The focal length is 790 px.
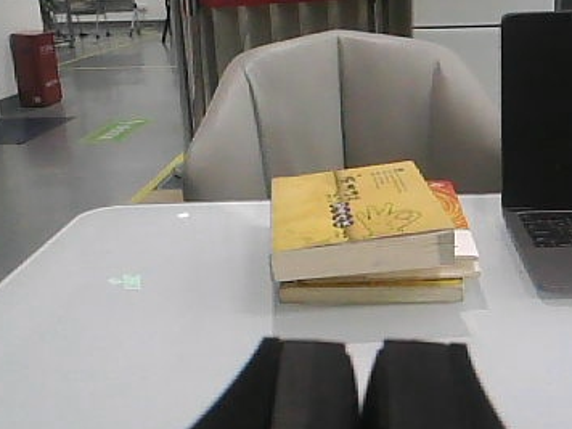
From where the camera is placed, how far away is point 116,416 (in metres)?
0.52

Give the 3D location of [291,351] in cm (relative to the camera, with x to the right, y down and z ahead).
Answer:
(0.1, 2.0, 11.4)

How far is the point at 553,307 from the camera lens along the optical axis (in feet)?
2.01

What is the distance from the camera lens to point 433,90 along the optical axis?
1185mm

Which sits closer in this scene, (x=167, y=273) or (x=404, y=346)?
(x=404, y=346)

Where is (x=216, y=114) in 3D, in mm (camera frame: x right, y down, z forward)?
(-99, -142, 1139)

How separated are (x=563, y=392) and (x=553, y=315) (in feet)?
0.37

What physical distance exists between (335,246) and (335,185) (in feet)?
0.50

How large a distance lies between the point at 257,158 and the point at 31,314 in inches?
20.98

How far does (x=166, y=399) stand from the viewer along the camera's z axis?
533 millimetres

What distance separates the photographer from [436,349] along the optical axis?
4.39 inches

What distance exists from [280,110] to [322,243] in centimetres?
59.8

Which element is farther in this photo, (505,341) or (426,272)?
(426,272)

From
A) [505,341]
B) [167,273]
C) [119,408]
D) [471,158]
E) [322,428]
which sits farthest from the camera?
[471,158]

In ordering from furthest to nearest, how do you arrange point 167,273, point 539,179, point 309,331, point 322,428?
point 539,179
point 167,273
point 309,331
point 322,428

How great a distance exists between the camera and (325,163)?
1200 millimetres

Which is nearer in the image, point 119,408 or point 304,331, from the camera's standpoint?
point 119,408

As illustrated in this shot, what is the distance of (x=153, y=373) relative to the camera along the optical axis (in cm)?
56.8

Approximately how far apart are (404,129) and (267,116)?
0.689ft

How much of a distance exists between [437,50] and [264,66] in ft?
0.88

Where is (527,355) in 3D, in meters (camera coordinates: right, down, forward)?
(0.170, 0.100, 0.541)

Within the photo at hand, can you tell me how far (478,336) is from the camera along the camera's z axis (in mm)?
576

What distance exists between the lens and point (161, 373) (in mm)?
567
